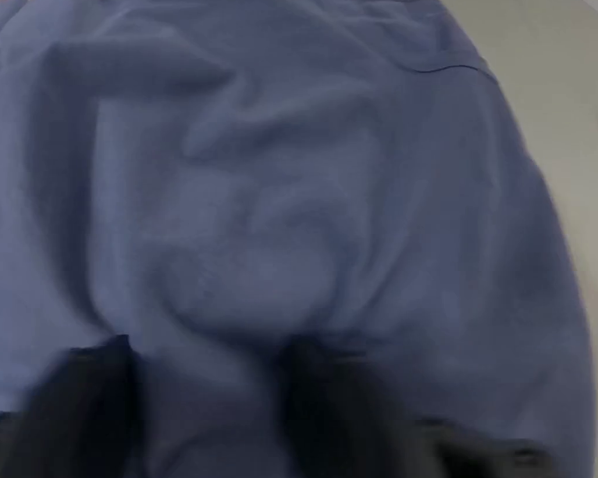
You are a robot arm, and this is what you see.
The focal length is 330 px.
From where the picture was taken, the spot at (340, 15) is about 22.7 centimetres away.
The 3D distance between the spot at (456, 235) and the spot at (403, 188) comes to 4.0 centimetres.
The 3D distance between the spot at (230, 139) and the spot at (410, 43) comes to 17.9 centimetres.
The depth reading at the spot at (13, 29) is 15.4 centimetres.
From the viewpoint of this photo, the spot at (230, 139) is 16.0 centimetres away.
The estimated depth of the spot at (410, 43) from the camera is 22.8 centimetres.
